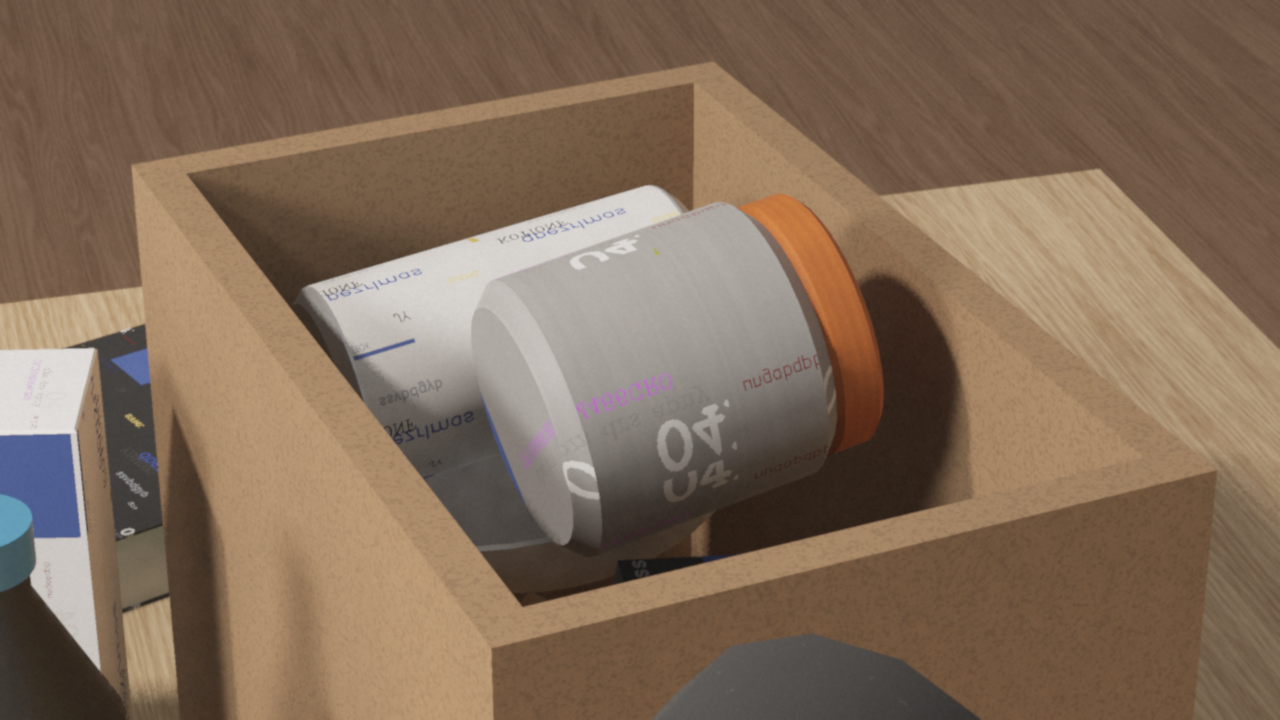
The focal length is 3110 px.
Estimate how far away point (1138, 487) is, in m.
0.788
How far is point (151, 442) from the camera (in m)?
1.193
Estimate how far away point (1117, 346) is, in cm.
132.9
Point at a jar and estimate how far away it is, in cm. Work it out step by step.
Pixel: (676, 370)
Opposite edges: (494, 435), (865, 306)
Span in pixels = √((865 − 494)² + (435 − 306)²) = 393 px
Real span ≈ 11.6 cm
Depth = focal length × real span / span in pixels = 3110 × 11.6 / 393 = 91.8 cm
